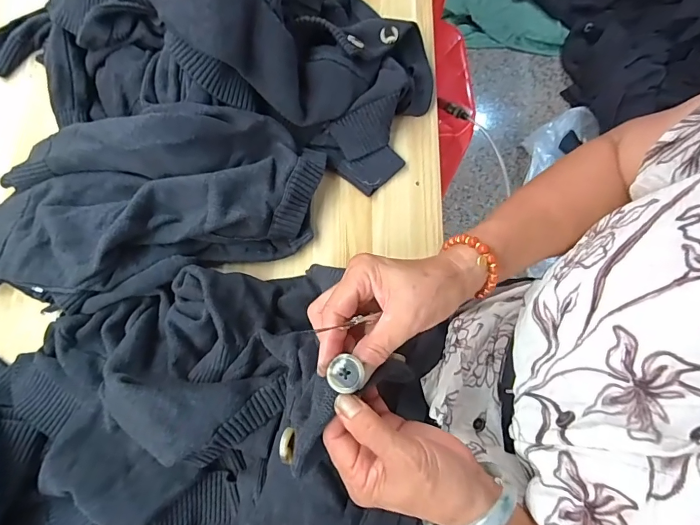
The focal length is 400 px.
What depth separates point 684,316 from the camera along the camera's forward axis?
0.224 meters

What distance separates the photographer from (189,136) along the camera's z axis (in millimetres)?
517

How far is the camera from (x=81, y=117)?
58.1 cm

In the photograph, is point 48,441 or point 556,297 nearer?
point 556,297

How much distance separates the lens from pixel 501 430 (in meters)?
0.370

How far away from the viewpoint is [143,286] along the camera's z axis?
515mm

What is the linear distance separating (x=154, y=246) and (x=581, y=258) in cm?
48.9

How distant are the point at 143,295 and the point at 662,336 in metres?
0.544

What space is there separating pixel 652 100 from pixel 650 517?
1596 millimetres

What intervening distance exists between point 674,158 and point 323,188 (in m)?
0.430

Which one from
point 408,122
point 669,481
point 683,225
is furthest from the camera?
point 408,122

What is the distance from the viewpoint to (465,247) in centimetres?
31.6

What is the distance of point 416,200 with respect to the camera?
643 mm

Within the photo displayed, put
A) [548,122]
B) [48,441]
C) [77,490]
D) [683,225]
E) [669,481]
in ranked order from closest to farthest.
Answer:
1. [669,481]
2. [683,225]
3. [77,490]
4. [48,441]
5. [548,122]

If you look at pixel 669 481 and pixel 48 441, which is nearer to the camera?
pixel 669 481

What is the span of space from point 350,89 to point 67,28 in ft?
1.393

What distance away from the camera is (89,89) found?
58.2 centimetres

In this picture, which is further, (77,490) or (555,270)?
(77,490)

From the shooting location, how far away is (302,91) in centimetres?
59.2

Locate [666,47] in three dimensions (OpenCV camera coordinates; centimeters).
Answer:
(101.4, -69.7, 139.5)

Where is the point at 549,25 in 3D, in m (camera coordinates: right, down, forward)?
(0.735, -0.886, 1.569)

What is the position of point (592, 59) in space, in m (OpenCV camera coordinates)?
(0.846, -0.717, 1.496)

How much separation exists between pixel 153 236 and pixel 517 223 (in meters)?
0.453
